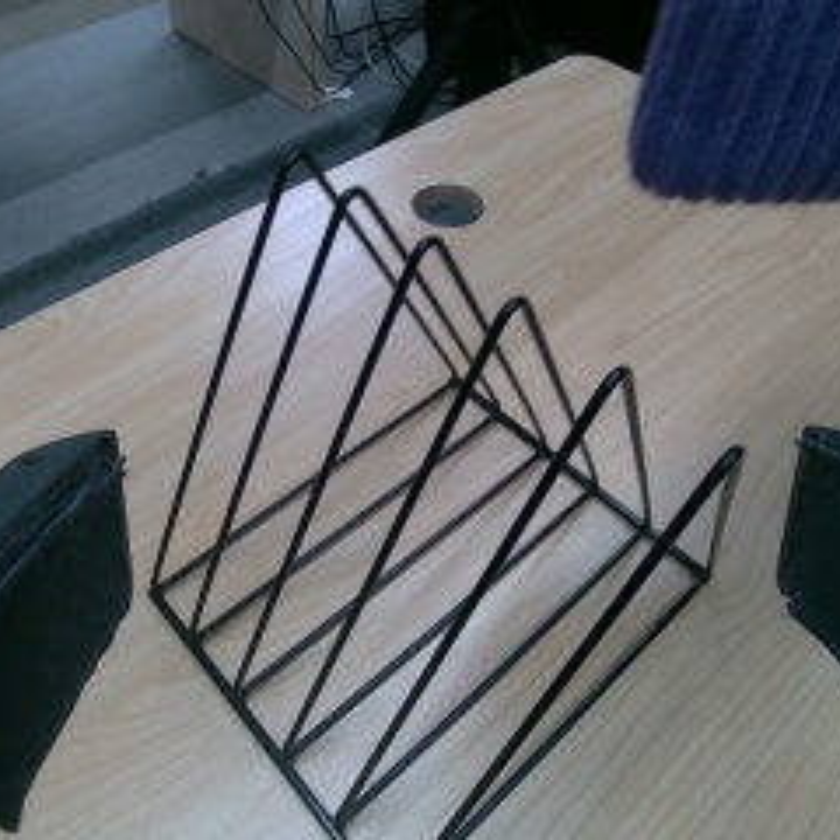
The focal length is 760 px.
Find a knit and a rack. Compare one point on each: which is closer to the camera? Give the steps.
Knit: pixel (820, 99), depth ≈ 15.0 cm
Rack: pixel (414, 586), depth ≈ 33.7 cm
Compare the depths: 15.0 < 33.7
Closer: knit
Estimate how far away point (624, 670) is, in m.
0.313
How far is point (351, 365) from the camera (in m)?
0.420
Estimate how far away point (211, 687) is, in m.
0.308
